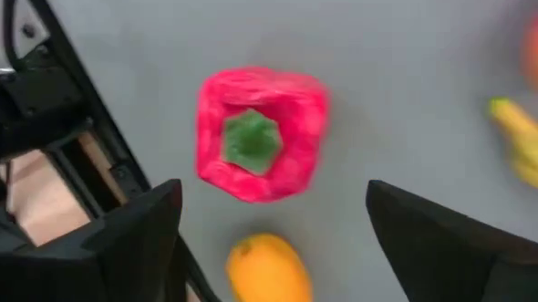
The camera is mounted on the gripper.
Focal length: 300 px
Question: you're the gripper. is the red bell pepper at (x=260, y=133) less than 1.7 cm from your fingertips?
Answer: Nope

